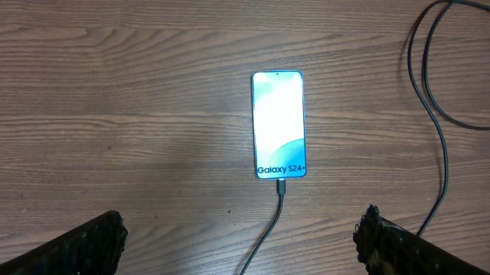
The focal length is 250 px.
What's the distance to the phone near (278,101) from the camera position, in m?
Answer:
0.363 metres
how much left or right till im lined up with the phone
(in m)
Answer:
right: 0.048 metres
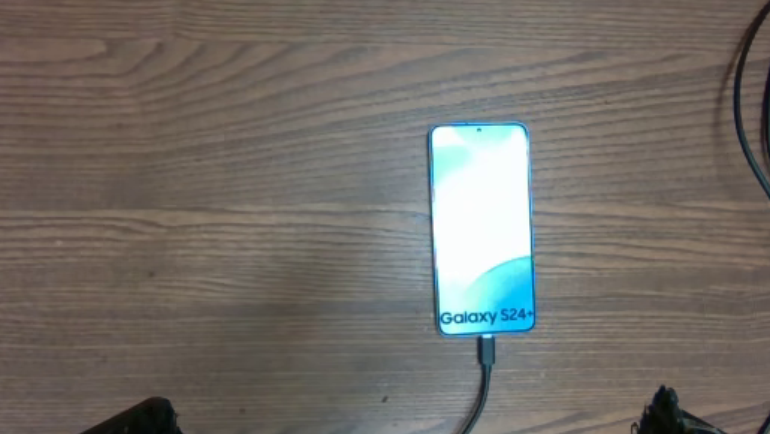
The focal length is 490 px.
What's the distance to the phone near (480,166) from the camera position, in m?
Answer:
0.363 metres
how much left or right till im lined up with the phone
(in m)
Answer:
right: 0.047 metres
